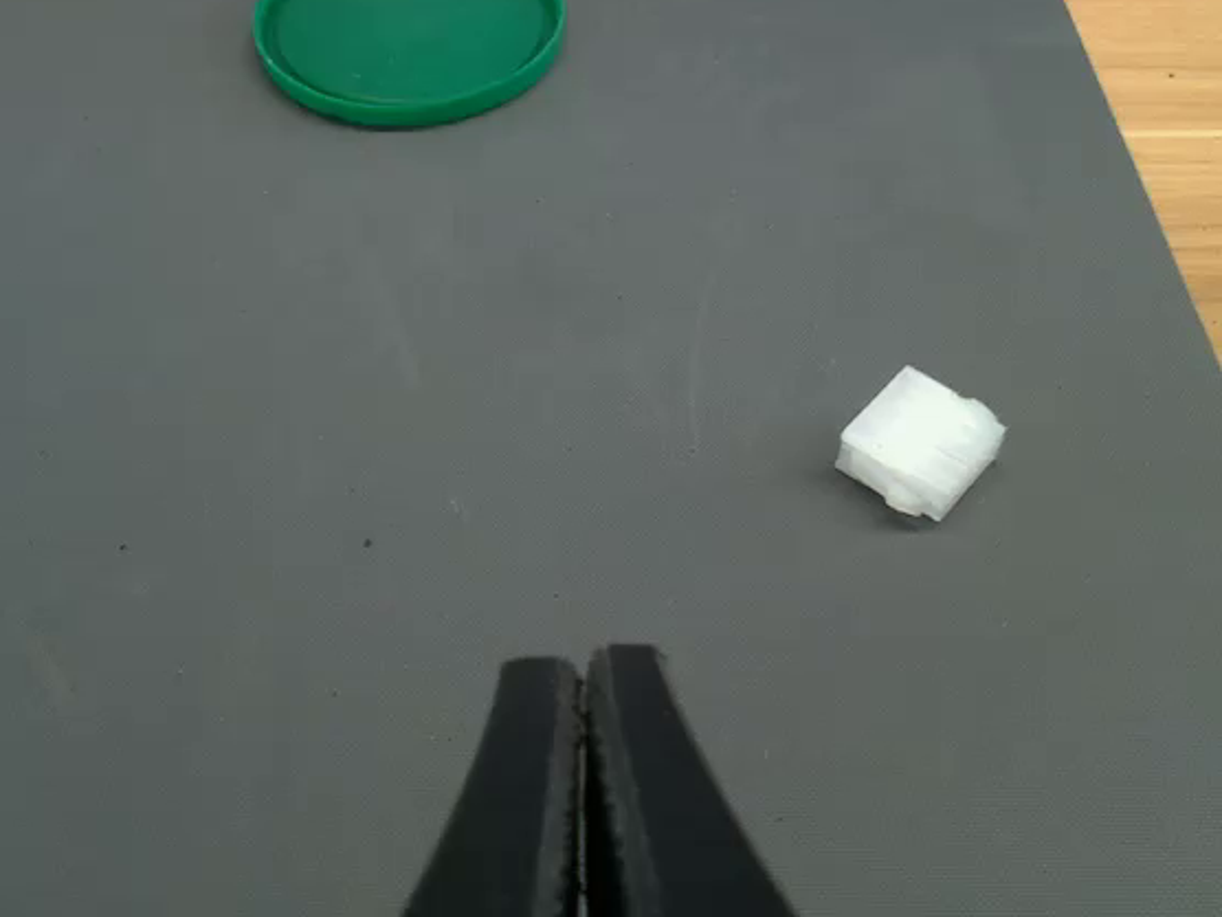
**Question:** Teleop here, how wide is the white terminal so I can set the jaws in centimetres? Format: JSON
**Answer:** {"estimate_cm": 2.7}

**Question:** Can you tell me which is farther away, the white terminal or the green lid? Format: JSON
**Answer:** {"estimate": "green lid"}

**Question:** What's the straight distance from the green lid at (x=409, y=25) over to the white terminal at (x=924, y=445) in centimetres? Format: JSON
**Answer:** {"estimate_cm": 19.9}

